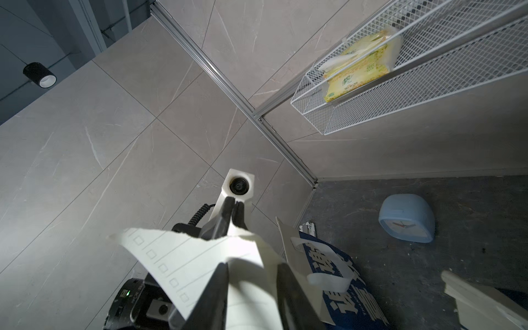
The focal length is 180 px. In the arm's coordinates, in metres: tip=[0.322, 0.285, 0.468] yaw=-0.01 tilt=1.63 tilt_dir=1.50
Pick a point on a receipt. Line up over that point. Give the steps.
Receipt: at (183, 257)
Where the gripper would land: (255, 270)
Error right in the image ≈ -0.019 m
Error up in the image ≈ -0.001 m
Image right, in the arm's axes = (cos(yaw), sin(yaw)) = (cos(-0.01), sin(-0.01)) = (1.000, -0.010)
Image up, in the arm's axes = (-sin(yaw), cos(yaw)) = (0.010, 1.000)
Move = error right * image right + error up * image up = -0.019 * (1.000, -0.010) + (-0.001) * (0.010, 1.000) = (-0.019, -0.001) m
Target = tip + move = (0.322, 0.285) + (-0.019, -0.001) = (0.303, 0.284) m
Length of the move = sqrt((-0.019)^2 + (-0.001)^2) = 0.019 m
Lined up already (within 0.02 m)? 0.019 < 0.02, so yes
